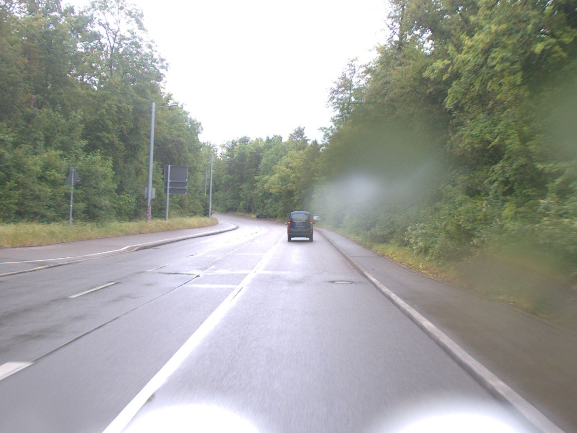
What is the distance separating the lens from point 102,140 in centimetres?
4290

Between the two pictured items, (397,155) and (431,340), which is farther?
(397,155)

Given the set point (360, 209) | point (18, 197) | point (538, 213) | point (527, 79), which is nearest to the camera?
point (538, 213)

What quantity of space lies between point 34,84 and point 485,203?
110 ft

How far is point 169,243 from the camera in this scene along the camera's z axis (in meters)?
34.6

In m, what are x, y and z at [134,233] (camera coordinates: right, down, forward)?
(-9.46, 0.98, 39.20)

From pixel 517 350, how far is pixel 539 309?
3.27 meters

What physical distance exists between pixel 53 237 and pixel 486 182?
18.4 metres

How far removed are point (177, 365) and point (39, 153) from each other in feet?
97.3

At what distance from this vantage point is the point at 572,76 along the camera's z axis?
13654mm

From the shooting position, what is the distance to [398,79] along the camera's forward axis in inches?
886

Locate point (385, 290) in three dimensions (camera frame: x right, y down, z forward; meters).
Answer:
(2.04, 1.48, 13.13)

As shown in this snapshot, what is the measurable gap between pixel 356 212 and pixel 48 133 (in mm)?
23614

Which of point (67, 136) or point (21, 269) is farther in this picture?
point (67, 136)

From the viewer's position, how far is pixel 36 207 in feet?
96.9

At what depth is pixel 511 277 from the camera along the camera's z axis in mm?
11880

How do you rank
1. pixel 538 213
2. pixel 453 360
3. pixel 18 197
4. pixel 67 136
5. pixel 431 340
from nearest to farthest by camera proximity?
pixel 453 360
pixel 431 340
pixel 538 213
pixel 18 197
pixel 67 136

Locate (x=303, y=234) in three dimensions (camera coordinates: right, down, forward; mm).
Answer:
(939, 1023, 38790)

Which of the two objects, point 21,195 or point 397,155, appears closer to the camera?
point 21,195

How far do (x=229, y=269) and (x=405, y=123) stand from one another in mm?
13698

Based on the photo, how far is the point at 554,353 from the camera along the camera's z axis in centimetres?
683

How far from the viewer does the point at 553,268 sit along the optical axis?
33.0 feet

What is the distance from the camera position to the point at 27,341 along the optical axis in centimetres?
784
